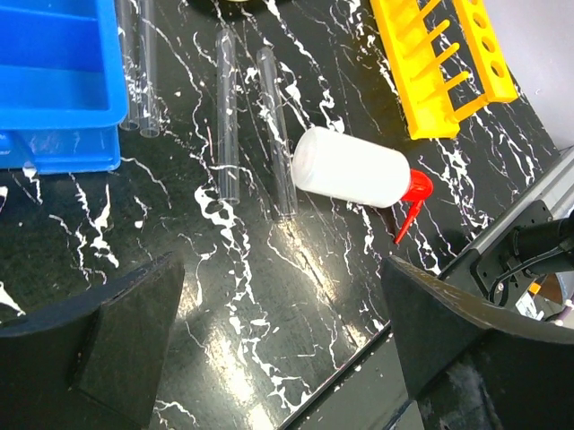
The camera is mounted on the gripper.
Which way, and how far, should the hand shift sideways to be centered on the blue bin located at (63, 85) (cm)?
17.6 centimeters left.
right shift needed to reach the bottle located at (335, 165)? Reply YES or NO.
YES.
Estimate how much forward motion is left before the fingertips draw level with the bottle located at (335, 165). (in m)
0.153 meters.
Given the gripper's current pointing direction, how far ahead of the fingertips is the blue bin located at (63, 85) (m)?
0.172 meters.
